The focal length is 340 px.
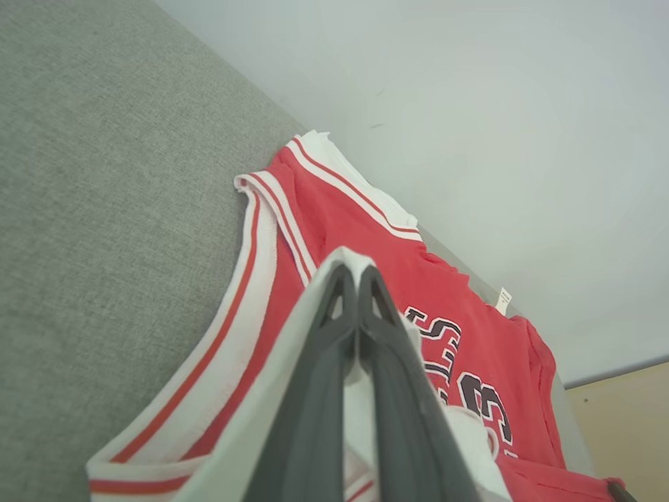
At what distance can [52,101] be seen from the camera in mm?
148

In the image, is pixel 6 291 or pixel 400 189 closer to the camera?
pixel 6 291

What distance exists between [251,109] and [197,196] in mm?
128

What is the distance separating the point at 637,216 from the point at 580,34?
397 mm

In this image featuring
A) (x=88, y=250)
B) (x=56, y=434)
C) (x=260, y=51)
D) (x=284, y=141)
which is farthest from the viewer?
(x=260, y=51)

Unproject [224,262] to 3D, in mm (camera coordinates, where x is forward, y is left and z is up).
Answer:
(171, 55, -6)

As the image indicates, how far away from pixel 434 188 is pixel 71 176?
0.536 metres

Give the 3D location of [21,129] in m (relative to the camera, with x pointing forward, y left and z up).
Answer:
(0.132, 0.123, 0.048)

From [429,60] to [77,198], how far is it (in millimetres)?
453

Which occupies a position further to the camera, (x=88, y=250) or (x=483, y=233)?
(x=483, y=233)

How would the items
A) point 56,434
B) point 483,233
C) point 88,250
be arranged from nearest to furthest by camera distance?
point 56,434
point 88,250
point 483,233

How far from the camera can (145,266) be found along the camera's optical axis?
0.141m

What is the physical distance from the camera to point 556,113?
495 millimetres

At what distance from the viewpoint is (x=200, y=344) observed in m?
0.140

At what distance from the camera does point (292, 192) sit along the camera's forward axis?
236 mm

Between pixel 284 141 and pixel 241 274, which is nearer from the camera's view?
pixel 241 274

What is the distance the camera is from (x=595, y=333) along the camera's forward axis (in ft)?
3.002

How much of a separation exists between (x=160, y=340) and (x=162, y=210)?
0.062 meters

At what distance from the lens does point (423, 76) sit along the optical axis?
0.464m

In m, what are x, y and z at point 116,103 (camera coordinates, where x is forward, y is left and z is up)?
(0.173, 0.110, 0.075)

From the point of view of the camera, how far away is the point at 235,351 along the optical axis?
5.86 inches

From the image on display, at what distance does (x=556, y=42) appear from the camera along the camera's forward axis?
429mm

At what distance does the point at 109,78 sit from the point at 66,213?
0.300 feet
